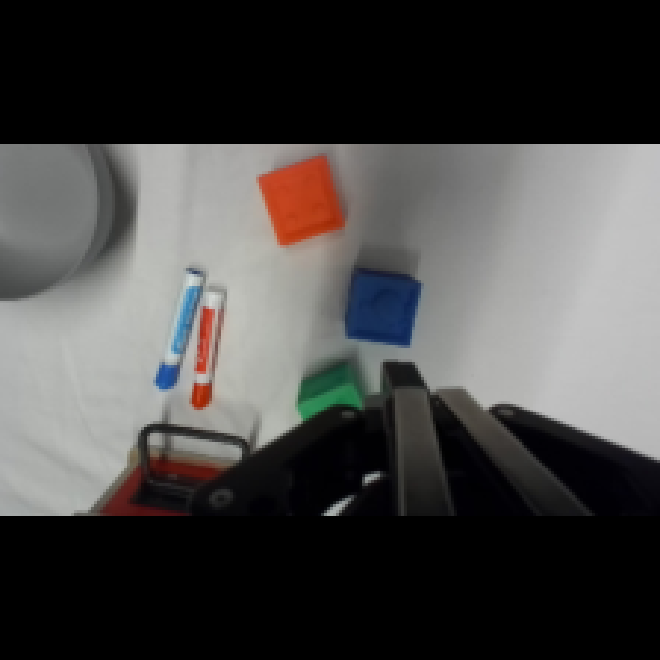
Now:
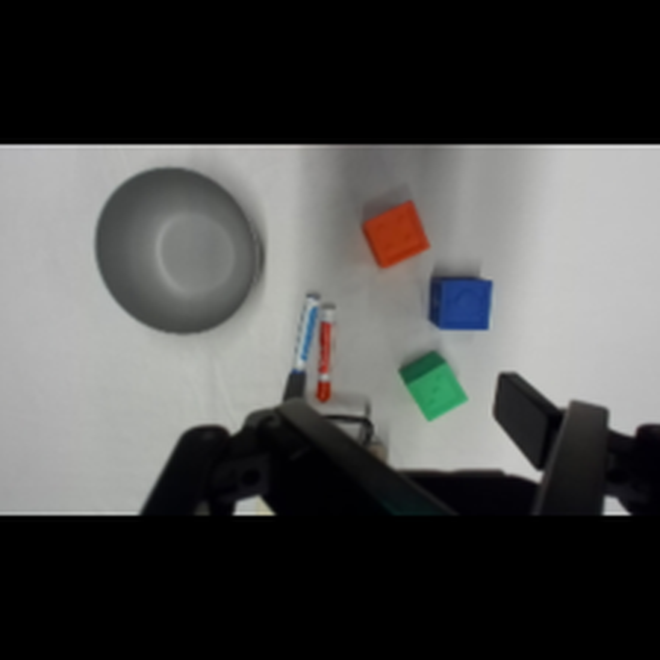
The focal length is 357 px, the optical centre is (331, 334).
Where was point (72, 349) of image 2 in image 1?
out of view
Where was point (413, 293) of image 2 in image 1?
[328, 286]
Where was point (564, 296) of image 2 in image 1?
[516, 315]
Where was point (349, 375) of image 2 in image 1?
[237, 380]
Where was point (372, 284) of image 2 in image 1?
[276, 266]
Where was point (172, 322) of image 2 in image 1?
out of view
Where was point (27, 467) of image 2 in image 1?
out of view
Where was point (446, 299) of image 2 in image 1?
[357, 299]
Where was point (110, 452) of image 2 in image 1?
out of view
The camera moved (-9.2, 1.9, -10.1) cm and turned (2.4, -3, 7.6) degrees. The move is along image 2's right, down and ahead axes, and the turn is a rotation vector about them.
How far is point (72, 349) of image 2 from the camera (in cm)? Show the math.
Same point in image 1: out of view, so can't triangulate
Estimated depth ≈ 47.0 cm
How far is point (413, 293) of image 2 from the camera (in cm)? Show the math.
Same point in image 1: (328, 286)
Lens distortion: small
With the camera's turn undone = (328, 286) rotated by (-2.4, 3, -7.6) degrees = (341, 301)
Disparity in x = 341 - 413 = -72 px
Pixels from centre = 341 - 331 = 10 px
Depth = (focal length × move right - pixels from centre × move ahead) / disparity = (357 × (-9.2) - 10 × (-10.1)) / (-72) = (-3284.4 - (-101)) / (-72) = -3183.4 / (-72) = 44.2 cm
